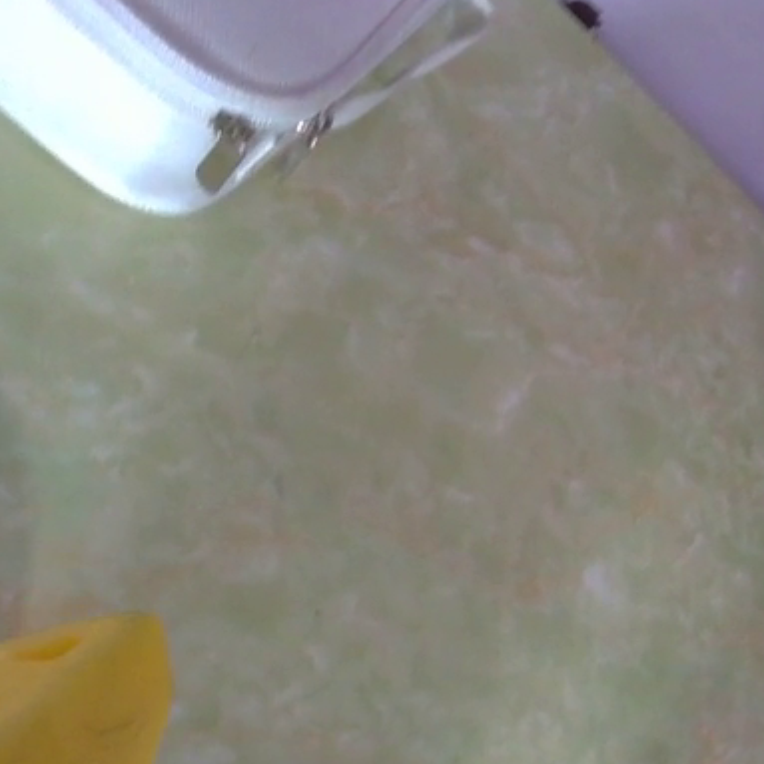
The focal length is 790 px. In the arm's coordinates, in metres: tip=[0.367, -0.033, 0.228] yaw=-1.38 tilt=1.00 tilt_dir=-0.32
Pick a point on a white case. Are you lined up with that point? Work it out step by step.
White case: at (176, 32)
Going straight down, the gripper lands at: (92, 605)
Gap right in the image ≈ -0.021 m (measured parallel to the ground, though from here the point appears right of the landing spot)
Gap up in the image ≈ 0.155 m
Image right, in the arm's axes = (cos(yaw), sin(yaw)) = (cos(-1.38), sin(-1.38)) = (0.190, -0.982)
Image up, in the arm's axes = (-sin(yaw), cos(yaw)) = (0.982, 0.190)
Move = gap right * image right + gap up * image up = -0.021 * (0.190, -0.982) + 0.155 * (0.982, 0.190) = (0.148, 0.050) m
Target = tip + move = (0.367, -0.033) + (0.148, 0.050) = (0.515, 0.017) m
Length of the move = sqrt(0.148^2 + 0.050^2) = 0.156 m
Lined up (within 0.02 m)? 0.156 >= 0.02, so no
